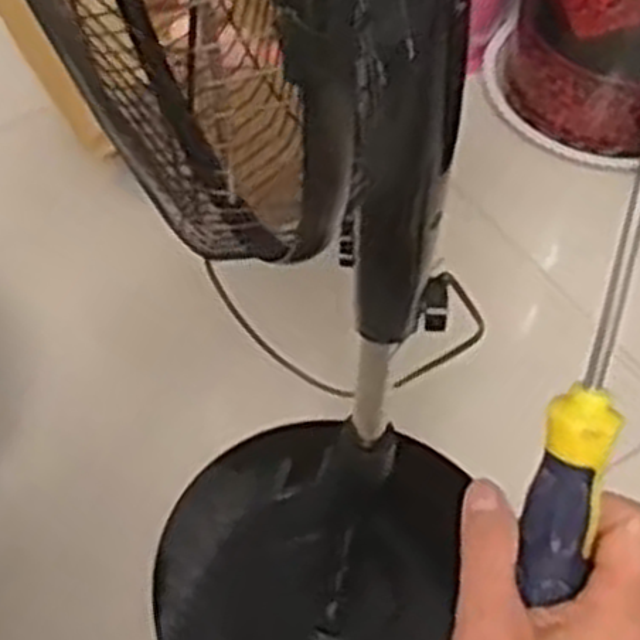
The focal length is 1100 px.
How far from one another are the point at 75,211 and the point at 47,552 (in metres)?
0.40

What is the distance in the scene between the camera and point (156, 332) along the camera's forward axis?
3.861 feet

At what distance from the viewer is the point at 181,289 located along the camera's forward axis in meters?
1.20

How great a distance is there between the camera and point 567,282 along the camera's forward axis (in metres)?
1.54

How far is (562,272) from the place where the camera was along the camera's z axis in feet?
5.03

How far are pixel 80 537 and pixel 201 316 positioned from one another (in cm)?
26.8

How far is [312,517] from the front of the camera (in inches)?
43.17

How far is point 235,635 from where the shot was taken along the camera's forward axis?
1.12 meters

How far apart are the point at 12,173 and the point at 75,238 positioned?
0.375ft

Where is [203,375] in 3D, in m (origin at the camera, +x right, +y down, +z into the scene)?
(-0.123, 0.058, 1.148)

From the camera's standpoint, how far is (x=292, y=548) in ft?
3.62

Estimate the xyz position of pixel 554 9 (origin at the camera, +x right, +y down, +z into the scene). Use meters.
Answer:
(0.255, -0.344, 1.240)

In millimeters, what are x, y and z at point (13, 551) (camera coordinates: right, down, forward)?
(-297, 224, 1050)

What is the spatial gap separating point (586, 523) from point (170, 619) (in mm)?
785

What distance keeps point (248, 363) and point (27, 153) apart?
0.38 m

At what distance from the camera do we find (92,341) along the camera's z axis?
1.18 meters

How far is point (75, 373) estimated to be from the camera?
1.16m
